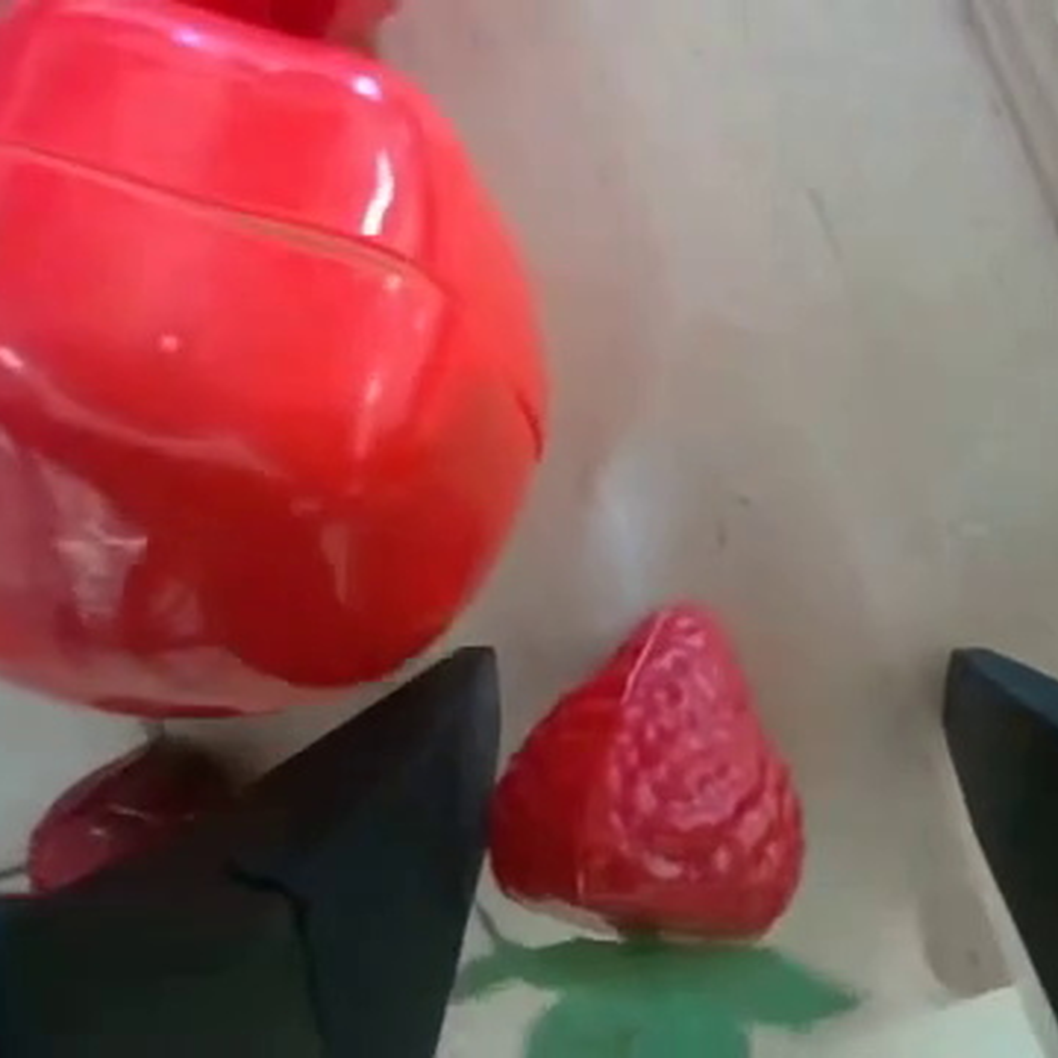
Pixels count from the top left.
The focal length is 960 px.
Against the small toy strawberry near <645, 780>, is the glossy red fruit near <166, 412> positioned right or left in this shot?
left
For the glossy red fruit near <166, 412> to reach the small toy strawberry near <645, 780>, which vertical direction in the image does it need to move?
down
At a 0.47 inches opening, is the small toy strawberry near <645, 780> narrow enough for the gripper fingers?
nope
depth relative to the camera, the glossy red fruit near <166, 412> vs the small toy strawberry near <645, 780>: farther or closer?
closer
